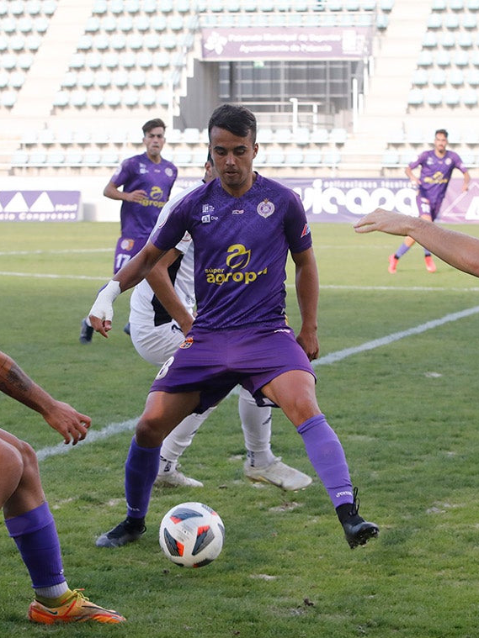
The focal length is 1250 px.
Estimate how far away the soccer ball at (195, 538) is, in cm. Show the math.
Edge pixels: (159, 534), (225, 534)
Physical span ≈ 27.6 cm
Span in the image = 225 - 159 = 66 px
Depth = focal length * physical span / span in the image = 1250 * 27.6 / 66 = 522.7 cm
